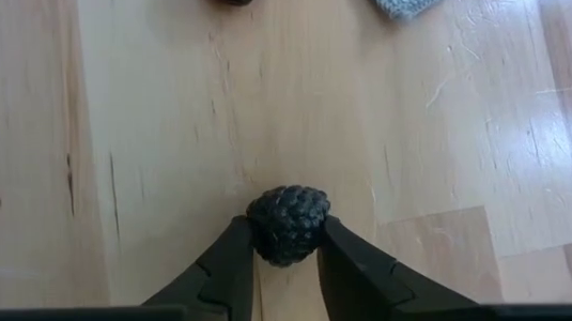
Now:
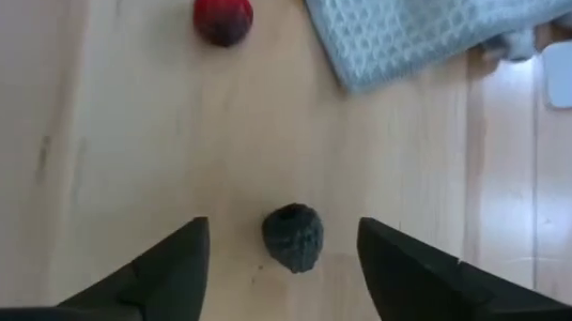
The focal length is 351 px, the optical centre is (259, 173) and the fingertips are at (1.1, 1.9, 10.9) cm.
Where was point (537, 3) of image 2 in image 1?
out of view
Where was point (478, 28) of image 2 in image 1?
out of view
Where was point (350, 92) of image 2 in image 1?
[399, 21]
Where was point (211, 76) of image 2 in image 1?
[232, 44]
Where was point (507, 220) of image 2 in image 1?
out of view
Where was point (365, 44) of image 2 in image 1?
out of view
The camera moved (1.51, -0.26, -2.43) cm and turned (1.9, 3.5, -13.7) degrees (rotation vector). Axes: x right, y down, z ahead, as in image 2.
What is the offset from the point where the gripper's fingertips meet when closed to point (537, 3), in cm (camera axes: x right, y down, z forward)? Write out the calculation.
In image 1: out of view, so can't triangulate
Depth ≈ 17.8 cm
Right of the camera ≈ 14.3 cm
Down from the camera ≈ -8.8 cm
From the fingertips = (right, down, depth) - fingertips = (14.3, -8.8, 17.8) - (1.1, 1.9, 10.9) = (13.2, -10.7, 6.9) cm
Between the fingers? no
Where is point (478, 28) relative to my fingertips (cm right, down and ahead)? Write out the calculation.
In image 1: out of view, so can't triangulate
Depth ≈ 17.1 cm
Right of the camera ≈ 10.8 cm
Down from the camera ≈ -7.2 cm
From the fingertips = (right, down, depth) - fingertips = (10.8, -7.2, 17.1) - (1.1, 1.9, 10.9) = (9.7, -9.1, 6.2) cm
Between the fingers? no
